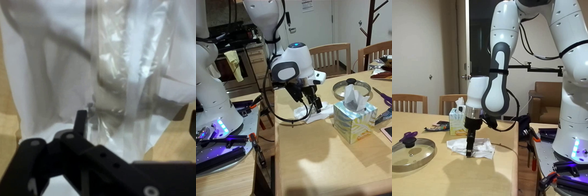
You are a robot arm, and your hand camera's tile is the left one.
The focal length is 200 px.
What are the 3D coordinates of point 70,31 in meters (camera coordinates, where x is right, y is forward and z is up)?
(-0.018, 0.134, 0.044)

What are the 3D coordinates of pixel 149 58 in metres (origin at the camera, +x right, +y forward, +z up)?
(0.036, 0.139, 0.028)

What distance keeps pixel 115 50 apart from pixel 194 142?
0.12 m

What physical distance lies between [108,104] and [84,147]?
0.06 metres

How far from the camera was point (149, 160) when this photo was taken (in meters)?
0.20

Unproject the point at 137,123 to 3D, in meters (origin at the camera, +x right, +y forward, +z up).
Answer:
(0.032, 0.162, -0.021)

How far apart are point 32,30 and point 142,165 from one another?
4.20 inches

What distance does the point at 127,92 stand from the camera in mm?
148

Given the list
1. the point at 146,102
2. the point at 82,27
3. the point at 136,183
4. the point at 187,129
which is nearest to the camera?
the point at 136,183

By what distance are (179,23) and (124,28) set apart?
3.7cm

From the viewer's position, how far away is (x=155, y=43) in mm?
135

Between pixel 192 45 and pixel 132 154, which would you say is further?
pixel 132 154

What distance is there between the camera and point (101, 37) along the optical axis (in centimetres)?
13.3

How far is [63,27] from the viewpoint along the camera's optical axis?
13.2cm

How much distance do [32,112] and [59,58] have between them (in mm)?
50

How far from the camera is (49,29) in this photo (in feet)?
0.43

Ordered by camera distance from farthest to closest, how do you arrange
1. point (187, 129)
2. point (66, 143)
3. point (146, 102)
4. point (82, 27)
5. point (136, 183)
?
point (187, 129), point (146, 102), point (82, 27), point (66, 143), point (136, 183)

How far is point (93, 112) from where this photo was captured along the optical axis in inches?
6.25

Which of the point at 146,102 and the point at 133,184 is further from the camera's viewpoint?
the point at 146,102

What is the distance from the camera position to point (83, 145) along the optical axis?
4.19 inches

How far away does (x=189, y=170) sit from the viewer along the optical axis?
0.09 m

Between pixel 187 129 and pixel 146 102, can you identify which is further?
pixel 187 129

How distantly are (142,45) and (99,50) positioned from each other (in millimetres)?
29
